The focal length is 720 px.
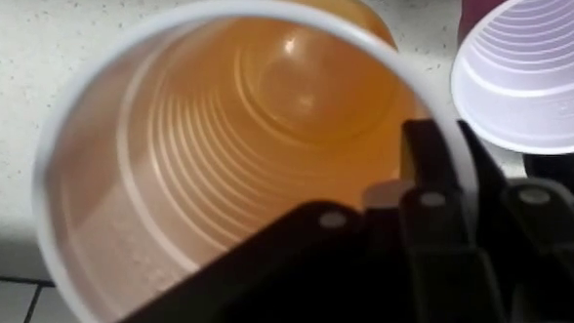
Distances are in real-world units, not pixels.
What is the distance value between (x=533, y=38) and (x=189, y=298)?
25.6 centimetres

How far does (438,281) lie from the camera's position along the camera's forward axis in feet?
0.33

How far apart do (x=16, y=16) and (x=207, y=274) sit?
37.3cm

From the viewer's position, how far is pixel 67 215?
0.17 meters

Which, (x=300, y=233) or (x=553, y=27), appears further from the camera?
(x=553, y=27)

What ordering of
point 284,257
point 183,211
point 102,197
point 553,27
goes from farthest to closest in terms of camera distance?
point 553,27
point 183,211
point 102,197
point 284,257

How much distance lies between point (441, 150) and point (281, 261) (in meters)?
0.06

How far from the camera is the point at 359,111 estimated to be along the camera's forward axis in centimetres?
24.0

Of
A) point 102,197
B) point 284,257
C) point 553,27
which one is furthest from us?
point 553,27

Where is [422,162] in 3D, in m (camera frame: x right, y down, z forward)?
(0.028, 0.000, 0.147)

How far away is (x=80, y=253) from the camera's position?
0.572 feet

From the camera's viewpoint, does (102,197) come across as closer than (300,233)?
No

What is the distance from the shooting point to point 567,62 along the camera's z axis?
0.31 meters

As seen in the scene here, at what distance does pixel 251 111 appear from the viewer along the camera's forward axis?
0.24 meters

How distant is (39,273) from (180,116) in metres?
0.48

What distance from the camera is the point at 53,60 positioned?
0.46 m

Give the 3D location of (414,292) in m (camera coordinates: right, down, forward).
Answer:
(0.017, 0.018, 0.099)

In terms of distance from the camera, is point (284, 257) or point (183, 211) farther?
point (183, 211)

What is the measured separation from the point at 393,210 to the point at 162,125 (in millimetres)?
90

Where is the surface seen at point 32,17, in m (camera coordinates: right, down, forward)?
(-0.154, -0.088, 0.433)

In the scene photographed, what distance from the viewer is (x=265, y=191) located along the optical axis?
0.741 ft

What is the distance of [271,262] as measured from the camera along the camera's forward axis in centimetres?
11.1

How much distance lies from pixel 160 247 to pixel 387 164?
0.242 ft
